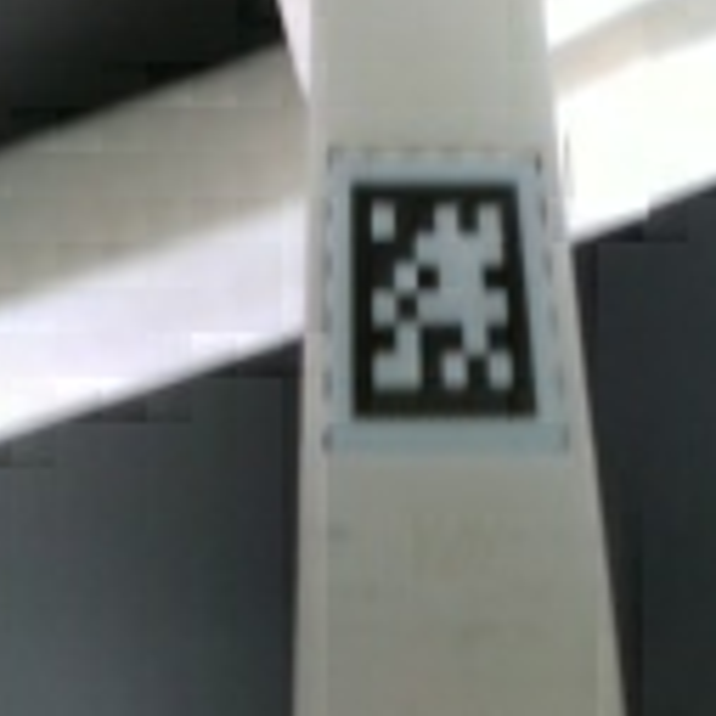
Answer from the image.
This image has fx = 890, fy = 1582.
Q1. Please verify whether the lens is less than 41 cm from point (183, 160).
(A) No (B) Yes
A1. (B) Yes

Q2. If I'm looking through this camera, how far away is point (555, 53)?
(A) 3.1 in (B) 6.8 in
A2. (B) 6.8 in

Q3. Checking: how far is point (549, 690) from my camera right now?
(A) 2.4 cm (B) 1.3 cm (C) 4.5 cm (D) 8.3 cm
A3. (D) 8.3 cm

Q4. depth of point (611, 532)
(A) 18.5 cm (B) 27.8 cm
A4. (B) 27.8 cm

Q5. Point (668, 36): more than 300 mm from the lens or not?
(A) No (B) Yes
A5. (A) No

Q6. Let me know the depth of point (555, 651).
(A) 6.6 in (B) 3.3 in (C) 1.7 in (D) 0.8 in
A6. (B) 3.3 in

